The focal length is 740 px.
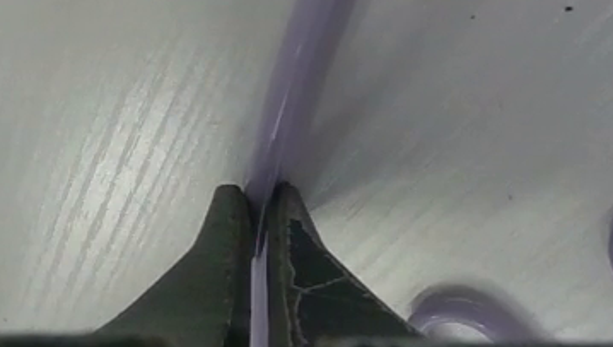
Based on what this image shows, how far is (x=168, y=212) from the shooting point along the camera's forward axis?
0.540 ft

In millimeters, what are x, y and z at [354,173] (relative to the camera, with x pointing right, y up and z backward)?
(9, 0, -142)

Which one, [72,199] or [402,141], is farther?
[72,199]

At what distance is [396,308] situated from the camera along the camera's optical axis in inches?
6.28

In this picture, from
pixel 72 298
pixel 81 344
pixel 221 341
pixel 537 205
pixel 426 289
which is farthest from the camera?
pixel 72 298

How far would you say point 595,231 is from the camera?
13.2 cm

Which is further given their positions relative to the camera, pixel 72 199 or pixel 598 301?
pixel 72 199

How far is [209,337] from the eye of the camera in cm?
7.6

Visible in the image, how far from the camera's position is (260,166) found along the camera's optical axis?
148 millimetres

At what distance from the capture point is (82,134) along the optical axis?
159mm

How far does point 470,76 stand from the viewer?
0.401 feet

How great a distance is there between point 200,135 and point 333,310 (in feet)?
0.233

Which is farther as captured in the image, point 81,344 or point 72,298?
point 72,298

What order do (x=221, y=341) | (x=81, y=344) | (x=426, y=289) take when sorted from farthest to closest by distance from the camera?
(x=426, y=289), (x=221, y=341), (x=81, y=344)

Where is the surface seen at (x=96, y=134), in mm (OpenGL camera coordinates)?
(-46, 9, -158)

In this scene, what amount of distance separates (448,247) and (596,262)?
0.086 feet

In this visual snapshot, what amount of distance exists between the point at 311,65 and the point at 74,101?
56 mm

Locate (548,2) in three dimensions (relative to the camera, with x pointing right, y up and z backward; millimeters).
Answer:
(36, 26, -111)

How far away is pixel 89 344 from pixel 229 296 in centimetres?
5.6

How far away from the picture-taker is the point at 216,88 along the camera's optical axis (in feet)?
0.459

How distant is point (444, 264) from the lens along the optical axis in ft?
0.485

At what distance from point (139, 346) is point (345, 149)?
0.104 meters
